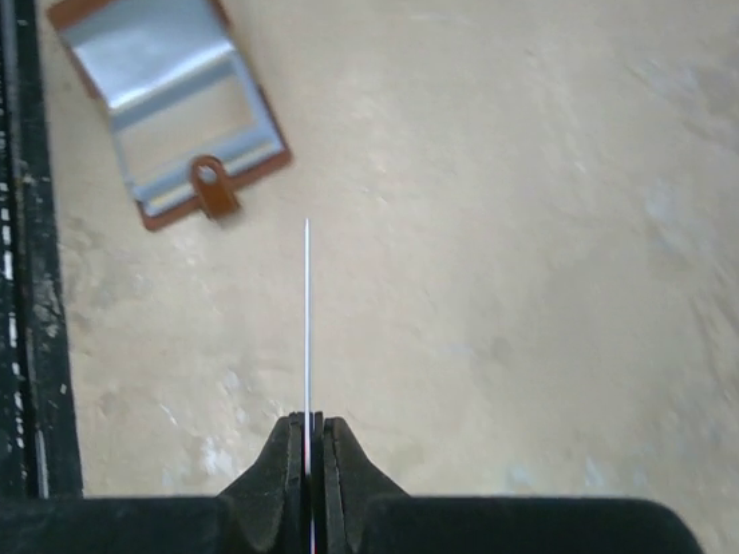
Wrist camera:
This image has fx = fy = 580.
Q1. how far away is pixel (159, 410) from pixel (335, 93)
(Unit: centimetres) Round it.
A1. About 22 centimetres apart.

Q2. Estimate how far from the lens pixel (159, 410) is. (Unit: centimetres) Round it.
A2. Roughly 34 centimetres from the viewpoint.

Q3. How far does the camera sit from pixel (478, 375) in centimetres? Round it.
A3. Estimated at 32 centimetres.

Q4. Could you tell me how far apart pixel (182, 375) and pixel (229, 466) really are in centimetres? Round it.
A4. approx 6 centimetres

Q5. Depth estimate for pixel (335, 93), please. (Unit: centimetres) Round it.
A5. Depth: 37 centimetres.

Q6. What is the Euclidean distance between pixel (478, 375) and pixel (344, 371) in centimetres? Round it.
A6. Just about 7 centimetres.

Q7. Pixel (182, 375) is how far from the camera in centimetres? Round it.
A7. It's 34 centimetres away.

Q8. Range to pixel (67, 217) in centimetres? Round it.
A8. 37 centimetres or so.

